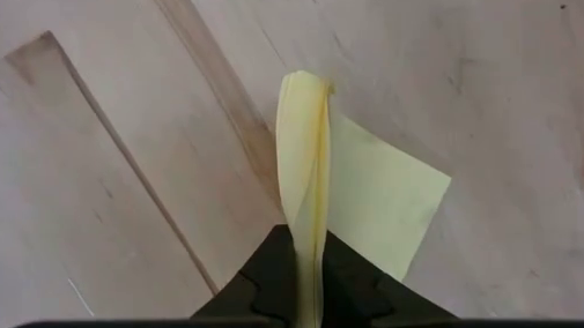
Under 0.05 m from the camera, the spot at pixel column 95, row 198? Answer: no
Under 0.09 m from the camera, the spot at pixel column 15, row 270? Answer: no
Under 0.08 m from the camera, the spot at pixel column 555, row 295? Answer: no
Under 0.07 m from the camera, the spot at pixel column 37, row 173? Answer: no
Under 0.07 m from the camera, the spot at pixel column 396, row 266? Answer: no
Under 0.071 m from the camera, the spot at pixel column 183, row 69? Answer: no
